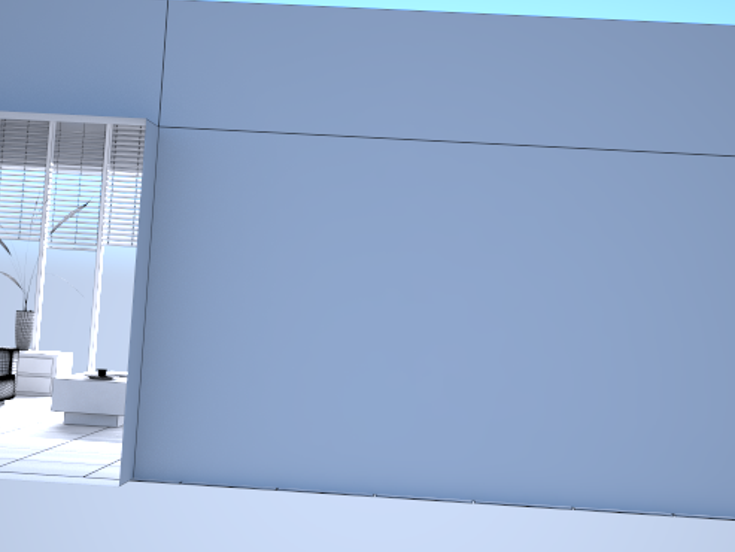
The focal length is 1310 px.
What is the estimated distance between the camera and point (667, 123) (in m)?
8.21

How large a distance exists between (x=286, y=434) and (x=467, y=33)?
278cm

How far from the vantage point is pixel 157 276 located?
836 centimetres

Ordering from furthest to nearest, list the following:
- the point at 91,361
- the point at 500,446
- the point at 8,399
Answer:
the point at 91,361 > the point at 8,399 > the point at 500,446

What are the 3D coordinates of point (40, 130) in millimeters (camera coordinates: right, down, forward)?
(-3753, -1671, 15067)

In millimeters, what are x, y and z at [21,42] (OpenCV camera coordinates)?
(-2239, -1509, 8446)

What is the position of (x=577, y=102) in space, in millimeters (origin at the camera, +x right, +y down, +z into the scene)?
(1330, -1097, 8244)

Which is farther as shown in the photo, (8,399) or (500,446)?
(8,399)

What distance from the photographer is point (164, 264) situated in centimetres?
836

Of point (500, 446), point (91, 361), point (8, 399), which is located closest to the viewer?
point (500, 446)

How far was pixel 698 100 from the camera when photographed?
8.20 m

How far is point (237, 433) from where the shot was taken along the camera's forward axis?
27.3 feet

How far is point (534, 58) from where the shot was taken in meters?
8.26

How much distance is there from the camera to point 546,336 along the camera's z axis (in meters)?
8.22

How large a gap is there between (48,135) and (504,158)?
7893mm

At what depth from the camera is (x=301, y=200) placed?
8320 mm

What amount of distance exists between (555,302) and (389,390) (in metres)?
1.17

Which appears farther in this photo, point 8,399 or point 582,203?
point 8,399

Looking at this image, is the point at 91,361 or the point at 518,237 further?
the point at 91,361

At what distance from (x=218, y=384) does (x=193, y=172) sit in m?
1.35

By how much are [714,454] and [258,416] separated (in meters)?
2.83

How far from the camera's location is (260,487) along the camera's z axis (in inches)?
326

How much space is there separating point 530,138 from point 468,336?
1.31 metres
